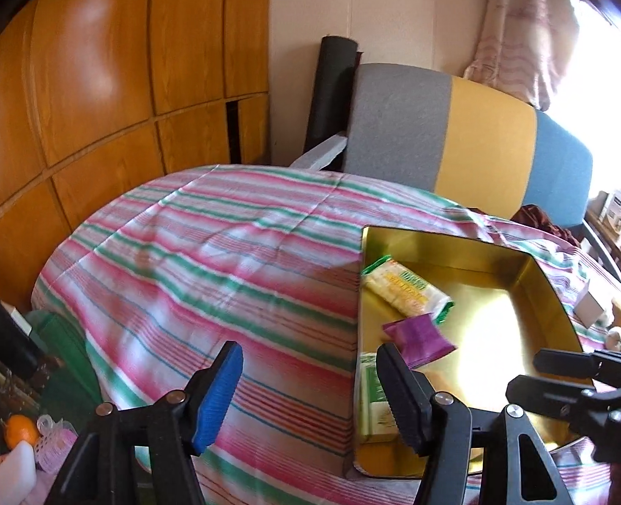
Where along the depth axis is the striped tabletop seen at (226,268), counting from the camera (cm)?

Close to 32.9 cm.

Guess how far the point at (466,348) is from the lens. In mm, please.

It's 233 mm away.

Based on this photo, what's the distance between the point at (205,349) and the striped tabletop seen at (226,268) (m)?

About 0.124 m, straight-line.

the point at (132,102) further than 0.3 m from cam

yes

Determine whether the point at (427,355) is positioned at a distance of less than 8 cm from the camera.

no

